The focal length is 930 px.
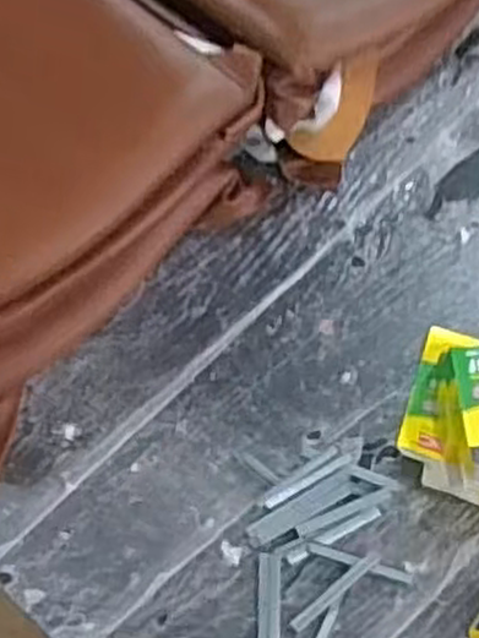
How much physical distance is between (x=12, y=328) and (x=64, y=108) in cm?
22.6

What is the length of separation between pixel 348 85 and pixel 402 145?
12.6cm

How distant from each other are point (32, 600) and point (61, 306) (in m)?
0.29

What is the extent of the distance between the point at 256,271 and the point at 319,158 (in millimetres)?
154

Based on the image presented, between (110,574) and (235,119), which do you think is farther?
(235,119)

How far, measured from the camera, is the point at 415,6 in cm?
109.7

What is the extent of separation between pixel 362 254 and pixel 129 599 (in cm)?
47.1

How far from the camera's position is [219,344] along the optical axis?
100.8 centimetres

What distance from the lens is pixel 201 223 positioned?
1097 millimetres

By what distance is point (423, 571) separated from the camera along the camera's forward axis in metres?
0.88

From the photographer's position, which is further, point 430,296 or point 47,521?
point 430,296

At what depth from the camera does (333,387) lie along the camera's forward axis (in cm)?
98.3

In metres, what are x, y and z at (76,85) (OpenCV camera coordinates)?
(-0.162, -0.229, 0.949)

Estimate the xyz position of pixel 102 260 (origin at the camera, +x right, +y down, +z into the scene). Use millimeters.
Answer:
(-137, -57, 939)

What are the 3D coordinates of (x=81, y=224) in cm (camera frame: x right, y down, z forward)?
(-15.3, -8.9, 91.1)

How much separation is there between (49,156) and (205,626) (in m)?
0.48

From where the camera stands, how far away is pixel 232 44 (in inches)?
40.28

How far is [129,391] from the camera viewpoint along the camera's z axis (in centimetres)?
97.7

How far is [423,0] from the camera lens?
3.602 ft

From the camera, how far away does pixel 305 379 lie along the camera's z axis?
989 mm
